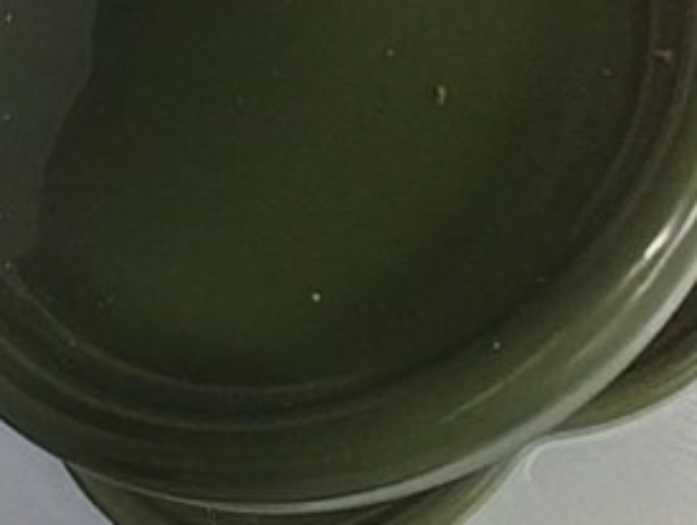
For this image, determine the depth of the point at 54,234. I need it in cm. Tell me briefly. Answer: The estimated depth of the point at 54,234 from the camera is 13.1 cm.
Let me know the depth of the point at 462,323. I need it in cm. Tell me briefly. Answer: The estimated depth of the point at 462,323 from the camera is 10.1 cm.
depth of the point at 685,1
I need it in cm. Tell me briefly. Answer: Relative to the camera, the point at 685,1 sits at a depth of 10.2 cm.
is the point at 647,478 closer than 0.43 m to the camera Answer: Yep.
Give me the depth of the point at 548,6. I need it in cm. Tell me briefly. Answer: From the lens, the point at 548,6 is about 11.7 cm away.
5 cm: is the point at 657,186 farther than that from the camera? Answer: Yep.
